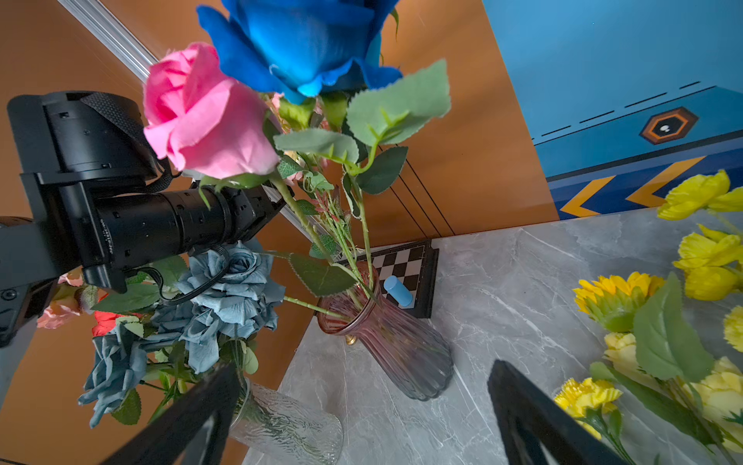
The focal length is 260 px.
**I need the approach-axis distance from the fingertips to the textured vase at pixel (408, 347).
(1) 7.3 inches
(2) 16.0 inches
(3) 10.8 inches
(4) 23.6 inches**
(1) 7.3 inches

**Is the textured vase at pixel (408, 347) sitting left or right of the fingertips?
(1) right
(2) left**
(1) right

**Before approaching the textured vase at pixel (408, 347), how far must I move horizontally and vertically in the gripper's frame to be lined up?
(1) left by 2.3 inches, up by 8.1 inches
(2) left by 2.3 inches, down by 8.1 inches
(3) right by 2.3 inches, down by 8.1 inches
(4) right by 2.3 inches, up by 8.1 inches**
(3) right by 2.3 inches, down by 8.1 inches

